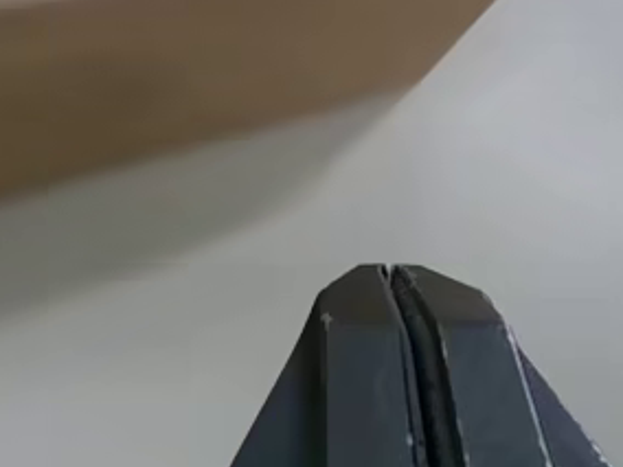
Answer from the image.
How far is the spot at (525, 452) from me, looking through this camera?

6.4cm.

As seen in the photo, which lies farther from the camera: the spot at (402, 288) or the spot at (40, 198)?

The spot at (40, 198).

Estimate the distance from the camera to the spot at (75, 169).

15.3cm.

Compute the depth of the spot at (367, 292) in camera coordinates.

8.1cm.

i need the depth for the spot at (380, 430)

6.5cm.

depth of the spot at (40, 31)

11.1cm.

